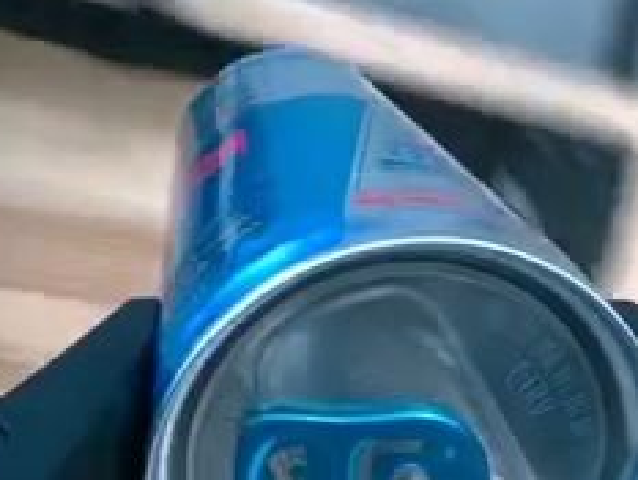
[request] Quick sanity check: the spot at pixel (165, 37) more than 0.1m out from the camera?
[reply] Yes.
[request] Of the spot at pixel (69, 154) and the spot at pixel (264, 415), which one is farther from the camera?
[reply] The spot at pixel (69, 154).
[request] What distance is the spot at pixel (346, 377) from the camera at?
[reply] 0.084m.
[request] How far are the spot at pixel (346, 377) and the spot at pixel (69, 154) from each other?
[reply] 0.293m.
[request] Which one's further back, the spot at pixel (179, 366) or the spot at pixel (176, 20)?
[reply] The spot at pixel (176, 20).
